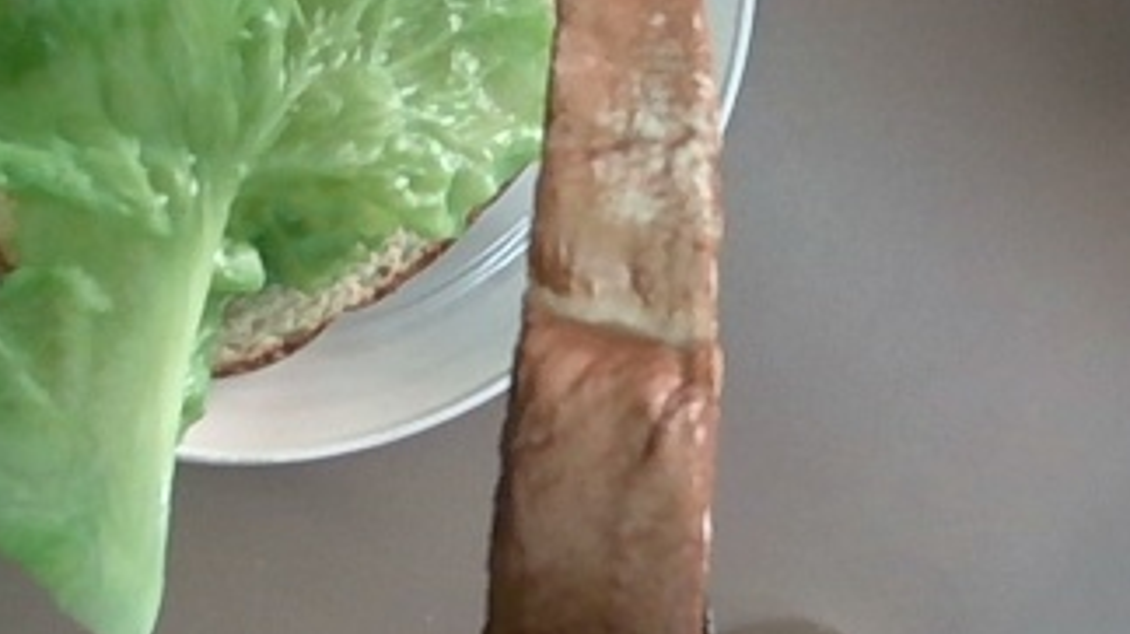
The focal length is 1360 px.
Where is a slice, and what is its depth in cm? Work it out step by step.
Location: (617, 366)
Endpoints: (515, 375), (717, 390)
Apparent span = sqrt((717 - 515)^2 + (390 - 375)^2) = 203 px
True span: about 1.6 cm
Distance = focal length * true span / apparent span = 1360 * 1.6 / 203 = 10.7 cm
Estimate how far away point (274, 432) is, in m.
0.316
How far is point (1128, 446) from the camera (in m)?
0.590
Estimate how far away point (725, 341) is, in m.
0.417
